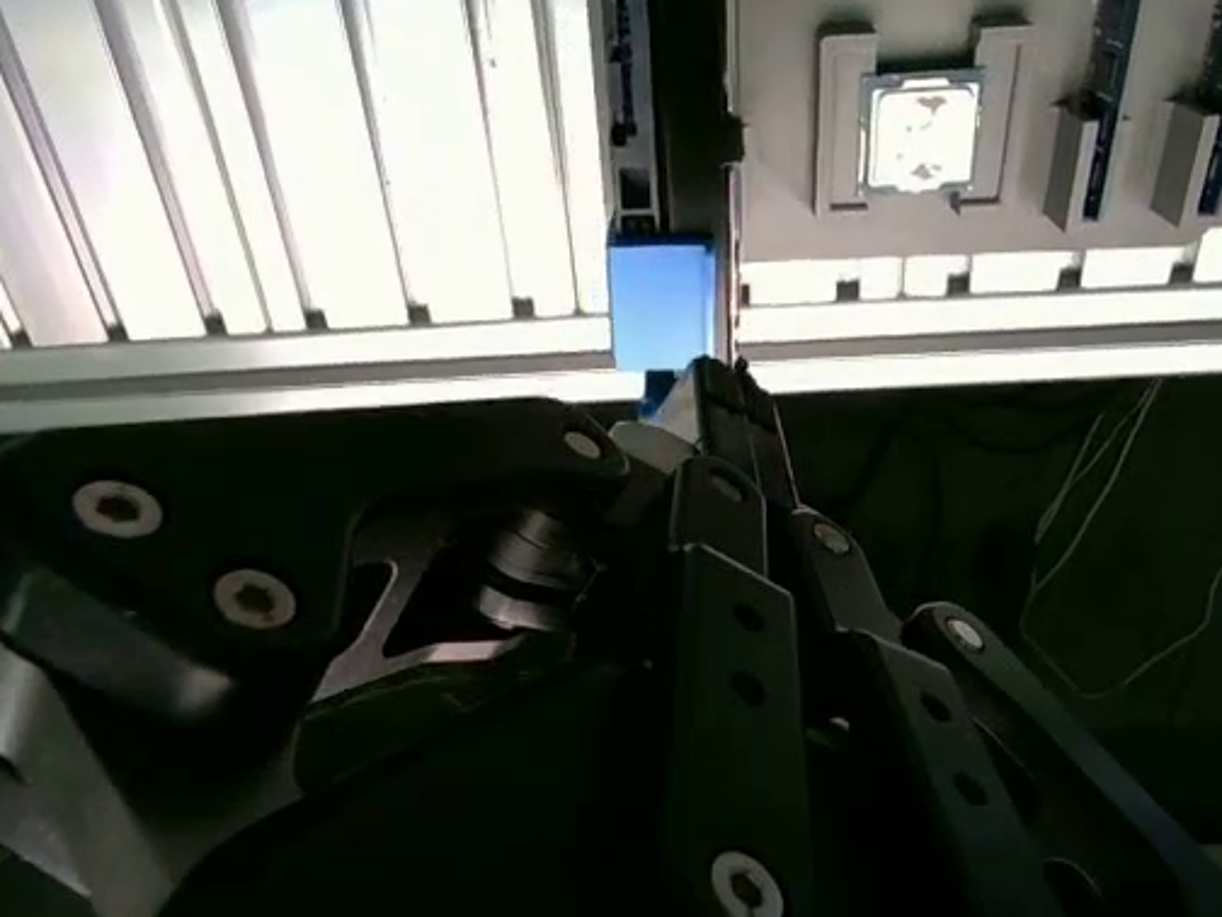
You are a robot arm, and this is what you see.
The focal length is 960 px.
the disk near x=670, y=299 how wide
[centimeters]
~2.0 cm
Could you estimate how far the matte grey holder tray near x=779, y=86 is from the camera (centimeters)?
~30.4 cm
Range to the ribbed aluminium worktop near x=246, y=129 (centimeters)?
~32.4 cm
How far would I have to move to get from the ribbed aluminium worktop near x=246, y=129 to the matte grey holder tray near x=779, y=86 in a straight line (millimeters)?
~180 mm
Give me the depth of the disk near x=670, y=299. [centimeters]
~18.6 cm
